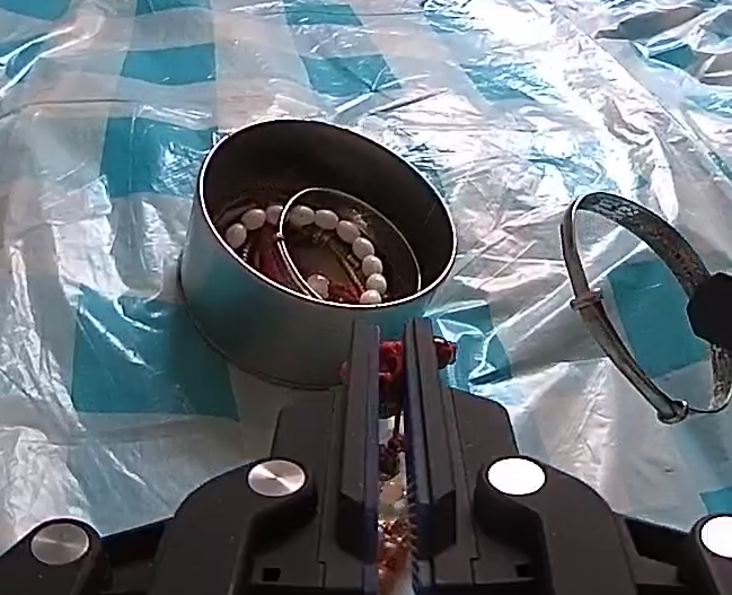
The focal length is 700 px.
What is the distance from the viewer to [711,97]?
0.519 m

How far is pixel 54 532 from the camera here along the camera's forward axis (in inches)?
2.63

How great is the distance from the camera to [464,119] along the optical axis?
0.390 metres

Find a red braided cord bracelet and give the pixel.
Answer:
(389,367)

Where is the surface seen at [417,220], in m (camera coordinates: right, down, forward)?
(0.021, -0.031, 0.280)

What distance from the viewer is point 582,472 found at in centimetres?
24.2

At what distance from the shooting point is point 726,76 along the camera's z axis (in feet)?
1.761

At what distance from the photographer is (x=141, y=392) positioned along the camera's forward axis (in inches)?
8.77

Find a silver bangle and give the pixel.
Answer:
[632, 299]

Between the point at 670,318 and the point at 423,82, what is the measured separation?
218 millimetres

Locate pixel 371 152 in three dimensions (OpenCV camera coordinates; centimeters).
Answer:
(0.2, -6.0, 28.5)

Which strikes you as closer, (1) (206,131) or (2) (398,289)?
(2) (398,289)

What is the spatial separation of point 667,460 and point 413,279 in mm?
124

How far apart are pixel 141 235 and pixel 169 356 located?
61 mm

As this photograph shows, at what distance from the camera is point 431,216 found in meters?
0.275

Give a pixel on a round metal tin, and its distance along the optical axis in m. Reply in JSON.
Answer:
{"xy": [293, 333], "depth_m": 0.232}

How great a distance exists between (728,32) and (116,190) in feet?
1.976

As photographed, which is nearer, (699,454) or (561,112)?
(699,454)

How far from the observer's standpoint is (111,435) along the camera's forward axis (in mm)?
208

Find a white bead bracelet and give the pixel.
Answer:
(350, 237)

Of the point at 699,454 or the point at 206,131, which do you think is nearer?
the point at 699,454
